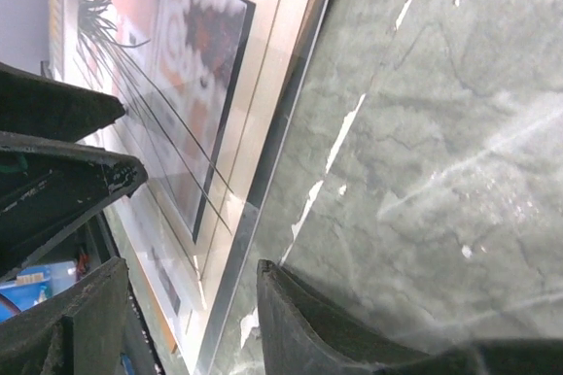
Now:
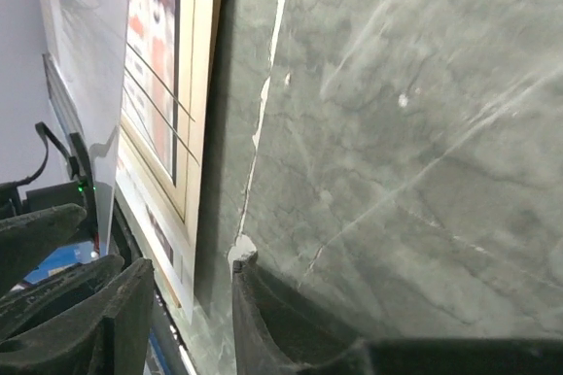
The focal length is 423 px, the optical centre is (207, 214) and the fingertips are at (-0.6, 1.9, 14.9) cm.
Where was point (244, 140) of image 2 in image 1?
[282, 225]
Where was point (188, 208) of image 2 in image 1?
[208, 270]
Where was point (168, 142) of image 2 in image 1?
[194, 200]
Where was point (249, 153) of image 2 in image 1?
[285, 239]
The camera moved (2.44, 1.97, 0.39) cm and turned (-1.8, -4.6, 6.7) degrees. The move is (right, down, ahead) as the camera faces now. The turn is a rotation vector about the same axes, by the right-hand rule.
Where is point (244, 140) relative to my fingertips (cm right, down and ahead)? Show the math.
In image 1: (282, 225)
Lens distortion: small
Without the rotation = (282, 225) rotated by (1.8, 4.6, -6.7) degrees = (318, 201)
Shift in x = 318 − 244 = 74 px
Pixels from centre = 318 − 207 = 111 px
Depth = (focal length × move right − pixels from centre × move ahead) / shift = (423 × 2.44 − 111 × 0.39) / 74 = (1032.12 − 43.29) / 74 = 988.83 / 74 = 13.4 cm
Right of the camera = (x − centre x) × depth / focal length = (244 − 207) × 13.4 / 423 = 1.2 cm
Down from the camera = (y − centre y) × depth / focal length = (140 − 214) × 13.4 / 423 = -2.3 cm
From the fingertips = (right, down, depth) − fingertips = (1.2, -2.3, 13.4) − (-0.6, 1.9, 14.9) = (1.8, -4.2, -1.5) cm
Is that point where the fingertips would close? no
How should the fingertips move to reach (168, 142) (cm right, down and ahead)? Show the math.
In image 1: (194, 200)
Lens distortion: small
Without the rotation = (194, 200) rotated by (1.8, 4.6, -6.7) degrees = (226, 186)
Shift in x = 226 − 168 = 58 px
Pixels from centre = 226 − 207 = 19 px
Depth = (focal length × move right − pixels from centre × move ahead) / shift = (423 × 2.44 − 19 × 0.39) / 58 = (1032.12 − 7.41) / 58 = 1024.71 / 58 = 17.7 cm
Right of the camera = (x − centre x) × depth / focal length = (168 − 207) × 17.7 / 423 = -1.6 cm
Down from the camera = (y − centre y) × depth / focal length = (142 − 214) × 17.7 / 423 = -3.0 cm
From the fingertips = (right, down, depth) − fingertips = (-1.6, -3.0, 17.7) − (-0.6, 1.9, 14.9) = (-1.0, -4.9, 2.8) cm
Is that point where the fingertips would close? no
